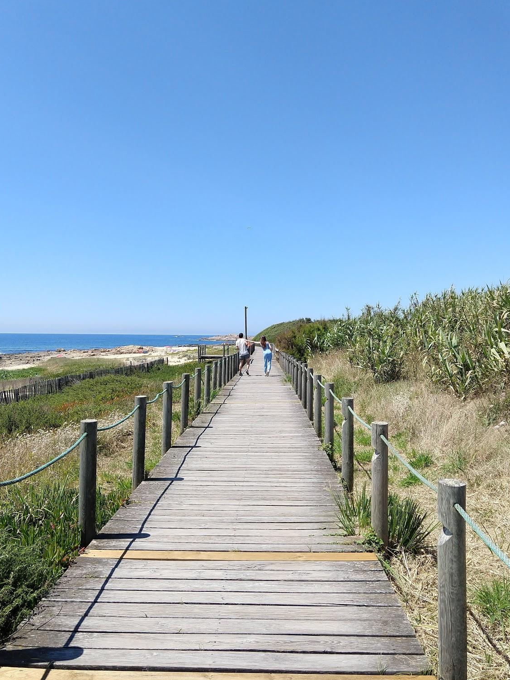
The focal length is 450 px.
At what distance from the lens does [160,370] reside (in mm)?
29995

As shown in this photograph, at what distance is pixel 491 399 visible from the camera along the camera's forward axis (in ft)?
30.8

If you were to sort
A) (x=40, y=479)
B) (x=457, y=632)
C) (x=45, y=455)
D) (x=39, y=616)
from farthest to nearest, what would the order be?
(x=45, y=455)
(x=40, y=479)
(x=39, y=616)
(x=457, y=632)

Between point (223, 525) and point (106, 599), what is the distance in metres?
1.60

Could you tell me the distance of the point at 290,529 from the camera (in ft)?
15.5

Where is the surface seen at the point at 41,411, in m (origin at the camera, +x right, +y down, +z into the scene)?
(-6.37, 2.15, 13.64)

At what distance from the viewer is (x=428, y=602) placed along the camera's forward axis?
3.60m

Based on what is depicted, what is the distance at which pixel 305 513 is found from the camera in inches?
202

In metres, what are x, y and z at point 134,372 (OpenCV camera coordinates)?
(-7.63, 2.08, 29.00)

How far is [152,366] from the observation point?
32.7 metres

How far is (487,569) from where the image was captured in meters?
4.20

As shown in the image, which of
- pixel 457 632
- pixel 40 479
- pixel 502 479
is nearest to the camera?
pixel 457 632

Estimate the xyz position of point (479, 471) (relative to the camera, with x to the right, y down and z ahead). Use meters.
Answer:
(3.20, 1.88, 6.45)

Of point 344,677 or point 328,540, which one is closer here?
point 344,677

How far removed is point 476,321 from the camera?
12.0 metres

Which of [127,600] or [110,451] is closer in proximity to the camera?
[127,600]

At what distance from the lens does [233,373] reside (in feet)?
75.7

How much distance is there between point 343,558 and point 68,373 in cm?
3554

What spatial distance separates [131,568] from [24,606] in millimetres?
853

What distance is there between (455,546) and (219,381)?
1447cm

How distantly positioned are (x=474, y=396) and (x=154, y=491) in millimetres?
7881

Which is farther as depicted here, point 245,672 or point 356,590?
point 356,590

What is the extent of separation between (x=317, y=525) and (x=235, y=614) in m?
1.78
